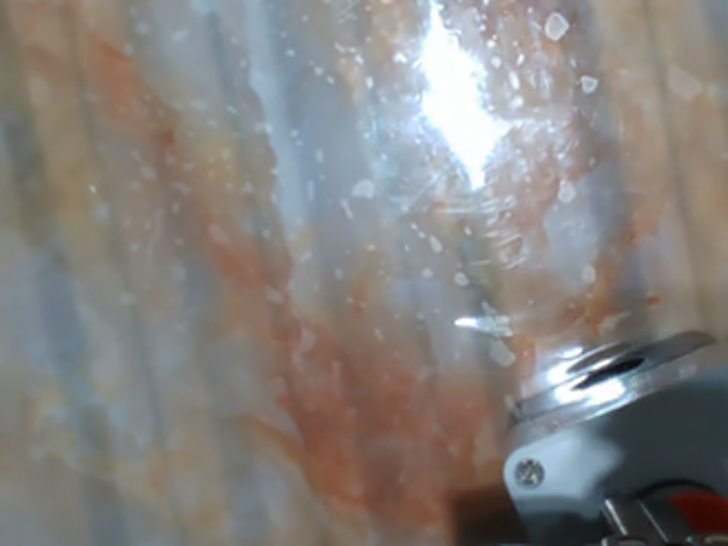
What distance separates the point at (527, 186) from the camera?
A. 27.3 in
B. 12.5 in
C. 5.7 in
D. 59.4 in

B

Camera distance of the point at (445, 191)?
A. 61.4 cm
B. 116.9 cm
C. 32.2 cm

C

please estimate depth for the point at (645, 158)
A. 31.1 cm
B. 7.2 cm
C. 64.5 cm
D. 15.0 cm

A

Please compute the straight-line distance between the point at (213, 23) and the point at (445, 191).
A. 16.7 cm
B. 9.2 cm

B

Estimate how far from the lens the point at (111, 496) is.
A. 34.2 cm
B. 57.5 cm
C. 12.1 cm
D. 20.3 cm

A

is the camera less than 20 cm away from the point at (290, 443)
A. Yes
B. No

B

